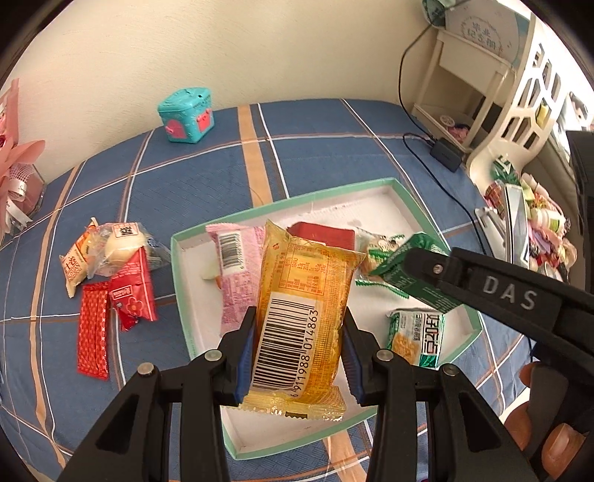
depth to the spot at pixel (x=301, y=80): 40.6 cm
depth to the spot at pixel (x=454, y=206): 30.7 cm
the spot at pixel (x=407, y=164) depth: 33.9 cm
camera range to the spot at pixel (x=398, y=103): 49.1 cm
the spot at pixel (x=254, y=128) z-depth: 35.3 cm
